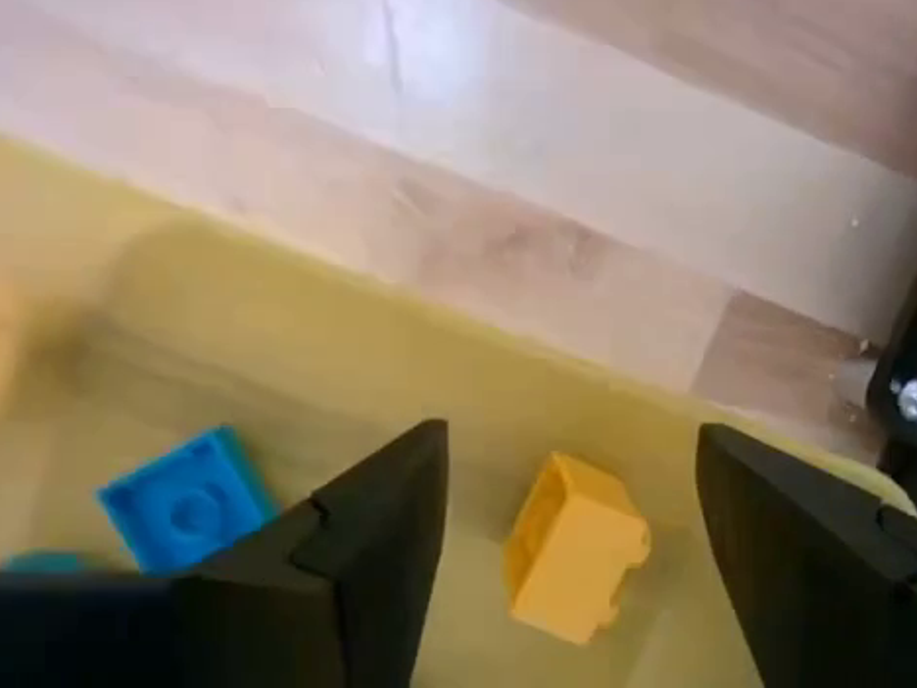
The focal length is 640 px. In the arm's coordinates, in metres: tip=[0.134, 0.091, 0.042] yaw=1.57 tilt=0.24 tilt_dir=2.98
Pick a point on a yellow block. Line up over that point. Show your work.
Yellow block: at (579, 541)
Spot straight below the gripper: (547, 379)
Error right in the image ≈ 0.005 m
Error up in the image ≈ -0.031 m
Image right, in the arm's axes = (cos(yaw), sin(yaw)) = (cos(1.57), sin(1.57)) = (0.001, 1.000)
Image up, in the arm's axes = (-sin(yaw), cos(yaw)) = (-1.000, 0.001)
Move = error right · image right + error up · image up = 0.005 · (0.001, 1.000) + (-0.031) · (-1.000, 0.001) = (0.031, 0.005) m
Goal = tip + move = (0.134, 0.091) + (0.031, 0.005) = (0.165, 0.096) m
Length of the move = √(0.031² + 0.005²) = 0.031 m
Lined up before moving (within 0.02 m)? 0.031 ≥ 0.02, so no
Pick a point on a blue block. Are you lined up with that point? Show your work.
Blue block: at (191, 502)
Spot straight below the gripper: (547, 379)
Error right in the image ≈ -0.086 m
Error up in the image ≈ -0.027 m
Image right, in the arm's axes = (cos(yaw), sin(yaw)) = (cos(1.57), sin(1.57)) = (0.001, 1.000)
Image up, in the arm's axes = (-sin(yaw), cos(yaw)) = (-1.000, 0.001)
Move = error right · image right + error up · image up = -0.086 · (0.001, 1.000) + (-0.027) · (-1.000, 0.001) = (0.027, -0.086) m
Goal = tip + move = (0.134, 0.091) + (0.027, -0.086) = (0.161, 0.005) m
Length of the move = √(0.027² + (-0.086)²) = 0.090 m
Lined up (within 0.02 m)? 0.090 ≥ 0.02, so no
